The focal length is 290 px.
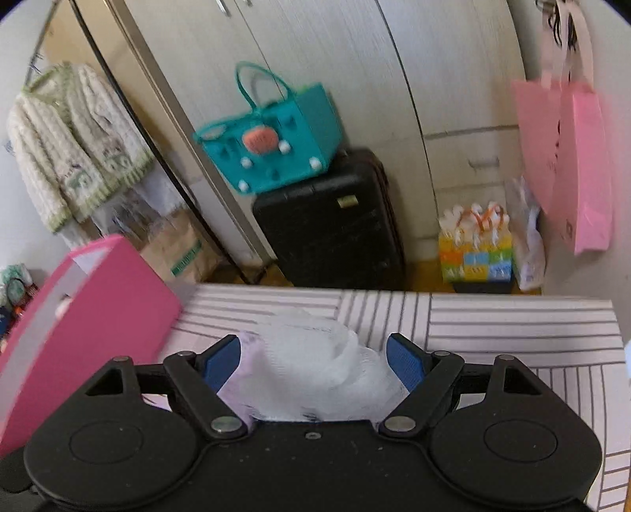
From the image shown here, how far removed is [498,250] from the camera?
2.521ft

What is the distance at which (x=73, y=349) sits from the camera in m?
0.179

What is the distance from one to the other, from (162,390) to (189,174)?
1.288 metres

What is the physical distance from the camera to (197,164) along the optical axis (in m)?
1.116

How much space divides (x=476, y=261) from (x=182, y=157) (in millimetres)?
1204

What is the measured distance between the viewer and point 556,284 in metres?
0.635

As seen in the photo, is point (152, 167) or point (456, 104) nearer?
point (456, 104)

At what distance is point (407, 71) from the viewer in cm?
60.8

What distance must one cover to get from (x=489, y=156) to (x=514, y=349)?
804 millimetres

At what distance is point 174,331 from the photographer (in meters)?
0.277

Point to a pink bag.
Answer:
[572, 166]

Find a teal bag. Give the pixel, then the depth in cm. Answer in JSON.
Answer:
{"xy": [276, 142], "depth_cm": 64.9}

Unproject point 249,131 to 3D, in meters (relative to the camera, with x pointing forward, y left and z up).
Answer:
(0.645, 0.154, 0.349)

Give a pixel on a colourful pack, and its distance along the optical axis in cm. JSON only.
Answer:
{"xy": [477, 252], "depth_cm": 80.3}

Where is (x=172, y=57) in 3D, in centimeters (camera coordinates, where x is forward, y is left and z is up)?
(67.5, 45.5, 70.4)

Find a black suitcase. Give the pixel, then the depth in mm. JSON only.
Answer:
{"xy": [331, 221], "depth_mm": 756}

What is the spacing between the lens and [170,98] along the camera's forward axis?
923 millimetres

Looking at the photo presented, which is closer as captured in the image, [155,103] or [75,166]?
[75,166]

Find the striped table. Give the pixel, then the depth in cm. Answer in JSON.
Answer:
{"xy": [513, 323], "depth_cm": 15.6}

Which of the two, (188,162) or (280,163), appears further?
(188,162)

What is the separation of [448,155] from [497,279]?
0.429 metres

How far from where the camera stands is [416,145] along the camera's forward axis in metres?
0.761
